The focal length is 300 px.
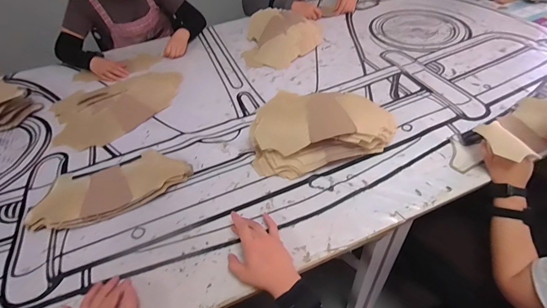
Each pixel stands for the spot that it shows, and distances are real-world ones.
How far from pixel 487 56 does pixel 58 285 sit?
4.469ft

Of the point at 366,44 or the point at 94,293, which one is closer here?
the point at 94,293

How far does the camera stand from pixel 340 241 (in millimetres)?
631

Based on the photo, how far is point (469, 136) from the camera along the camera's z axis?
770 mm

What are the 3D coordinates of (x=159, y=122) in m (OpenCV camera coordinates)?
(-0.356, -0.102, 0.961)

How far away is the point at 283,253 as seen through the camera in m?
0.608

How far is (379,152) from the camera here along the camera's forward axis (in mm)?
762

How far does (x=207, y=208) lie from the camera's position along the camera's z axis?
723 mm

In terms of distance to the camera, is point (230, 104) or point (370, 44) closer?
point (230, 104)

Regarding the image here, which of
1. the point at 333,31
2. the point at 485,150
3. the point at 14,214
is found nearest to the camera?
the point at 485,150

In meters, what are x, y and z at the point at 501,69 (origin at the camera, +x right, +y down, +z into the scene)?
(0.743, -0.274, 0.940)

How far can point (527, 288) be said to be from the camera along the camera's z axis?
1.832 ft

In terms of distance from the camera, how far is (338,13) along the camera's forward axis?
1.325 metres

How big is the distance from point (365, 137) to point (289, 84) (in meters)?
0.414

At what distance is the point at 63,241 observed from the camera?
705mm

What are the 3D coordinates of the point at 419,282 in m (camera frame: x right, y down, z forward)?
(0.432, 0.379, 0.890)

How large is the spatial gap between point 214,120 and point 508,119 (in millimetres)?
801

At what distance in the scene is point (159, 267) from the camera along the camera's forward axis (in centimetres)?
63.9

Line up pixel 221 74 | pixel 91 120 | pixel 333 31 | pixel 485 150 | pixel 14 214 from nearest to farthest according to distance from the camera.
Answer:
pixel 485 150, pixel 14 214, pixel 91 120, pixel 221 74, pixel 333 31

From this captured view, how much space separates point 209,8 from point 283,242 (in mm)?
1582

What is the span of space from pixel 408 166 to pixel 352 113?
198 millimetres

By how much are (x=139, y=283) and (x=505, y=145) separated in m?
0.819

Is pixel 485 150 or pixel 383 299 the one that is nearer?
pixel 485 150
